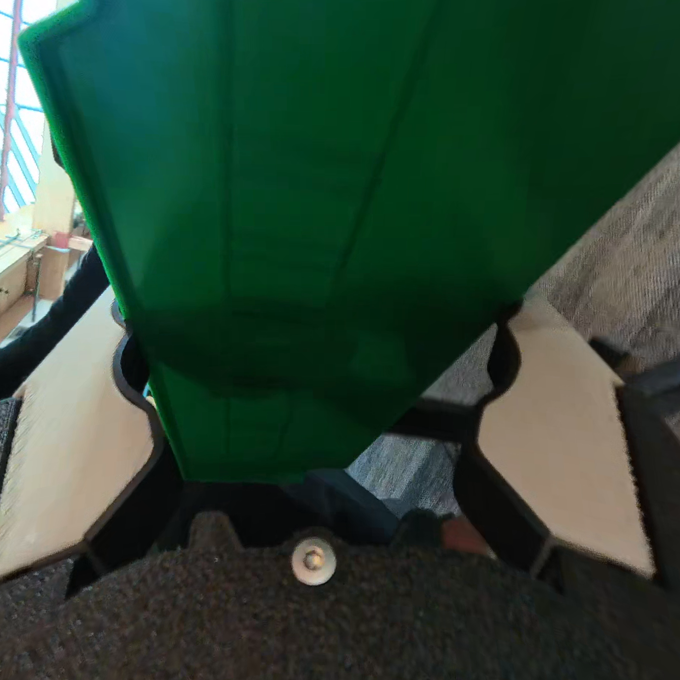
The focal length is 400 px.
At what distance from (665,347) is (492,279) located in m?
0.987

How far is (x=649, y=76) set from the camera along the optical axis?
0.062 meters

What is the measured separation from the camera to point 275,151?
67mm

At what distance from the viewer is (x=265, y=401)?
14.4 centimetres

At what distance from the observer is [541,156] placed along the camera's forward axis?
0.239 ft

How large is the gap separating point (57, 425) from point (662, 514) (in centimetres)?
10.2

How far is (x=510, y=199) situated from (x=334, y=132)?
3.9cm

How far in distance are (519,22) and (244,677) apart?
88mm

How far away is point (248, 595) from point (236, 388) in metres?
0.088

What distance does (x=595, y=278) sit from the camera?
101.8 cm

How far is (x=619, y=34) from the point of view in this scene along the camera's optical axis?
57 millimetres

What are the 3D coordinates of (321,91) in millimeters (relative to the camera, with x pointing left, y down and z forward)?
(3, -39, 59)

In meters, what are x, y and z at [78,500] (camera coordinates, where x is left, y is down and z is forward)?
(0.041, 0.025, 0.062)

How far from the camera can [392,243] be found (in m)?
0.087

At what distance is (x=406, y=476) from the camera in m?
1.557

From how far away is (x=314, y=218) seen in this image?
0.261ft

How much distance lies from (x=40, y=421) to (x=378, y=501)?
39.0 centimetres

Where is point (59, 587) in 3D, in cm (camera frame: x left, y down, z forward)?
(3.7, 3.2, 5.3)
